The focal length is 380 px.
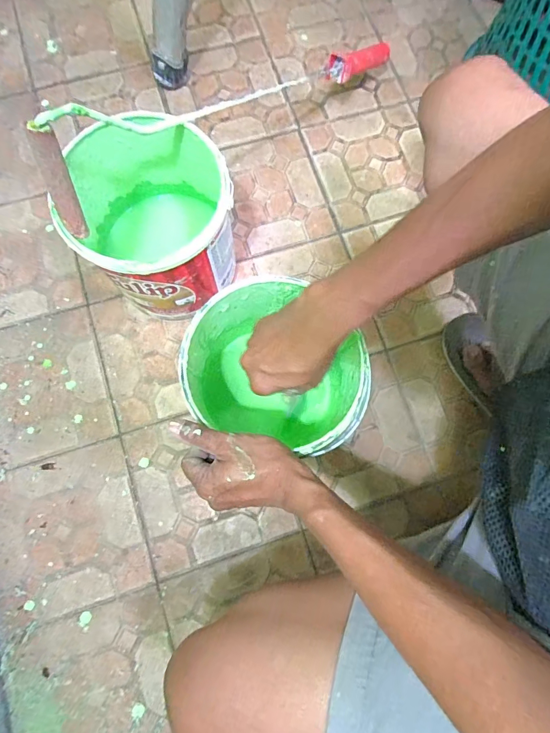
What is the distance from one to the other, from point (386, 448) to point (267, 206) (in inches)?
16.34

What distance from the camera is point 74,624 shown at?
1.572ft

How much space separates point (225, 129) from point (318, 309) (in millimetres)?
502

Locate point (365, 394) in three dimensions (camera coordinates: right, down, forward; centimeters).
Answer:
(8.9, 2.8, 37.2)

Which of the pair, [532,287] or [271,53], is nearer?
[532,287]

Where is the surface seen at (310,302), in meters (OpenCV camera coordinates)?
(0.028, -0.049, 0.294)

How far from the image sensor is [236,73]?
65.6 cm

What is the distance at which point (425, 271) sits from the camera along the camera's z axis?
26.7 cm

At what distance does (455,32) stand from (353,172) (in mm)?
358

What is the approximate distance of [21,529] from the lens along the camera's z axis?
0.498 m

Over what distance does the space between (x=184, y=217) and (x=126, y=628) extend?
55.0 centimetres

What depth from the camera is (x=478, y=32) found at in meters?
0.695

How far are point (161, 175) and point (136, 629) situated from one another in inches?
23.23

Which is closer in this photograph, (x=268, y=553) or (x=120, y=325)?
(x=268, y=553)

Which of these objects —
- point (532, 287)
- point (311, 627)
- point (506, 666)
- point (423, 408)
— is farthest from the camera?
point (423, 408)

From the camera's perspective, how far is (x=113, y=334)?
559 millimetres

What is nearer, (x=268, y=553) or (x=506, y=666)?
(x=506, y=666)

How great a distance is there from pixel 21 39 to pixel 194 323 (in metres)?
0.702

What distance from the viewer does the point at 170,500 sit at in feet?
1.691

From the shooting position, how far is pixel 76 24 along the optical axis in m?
0.671

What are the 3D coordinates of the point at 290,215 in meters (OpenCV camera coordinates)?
(0.025, -0.241, 0.607)

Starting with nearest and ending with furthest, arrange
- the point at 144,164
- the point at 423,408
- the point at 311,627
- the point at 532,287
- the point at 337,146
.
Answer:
the point at 311,627 < the point at 532,287 < the point at 144,164 < the point at 423,408 < the point at 337,146

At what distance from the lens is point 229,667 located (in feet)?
0.996
